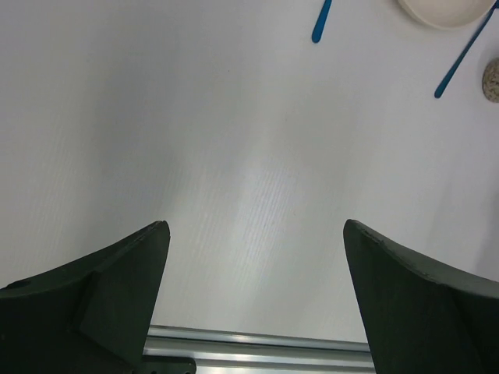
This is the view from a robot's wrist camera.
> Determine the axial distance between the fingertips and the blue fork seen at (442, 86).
Around 0.301 metres forward.
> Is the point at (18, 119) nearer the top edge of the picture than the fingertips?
Yes.
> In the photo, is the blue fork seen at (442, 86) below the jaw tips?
No.
